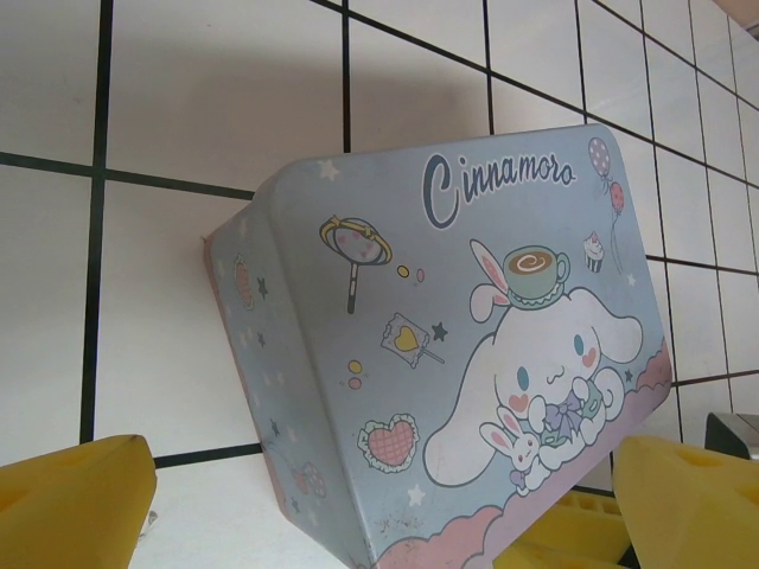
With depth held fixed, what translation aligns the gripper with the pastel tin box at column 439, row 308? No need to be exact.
17 mm right; 4 mm up.
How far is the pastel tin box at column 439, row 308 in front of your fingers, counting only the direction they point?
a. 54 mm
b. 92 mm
a.
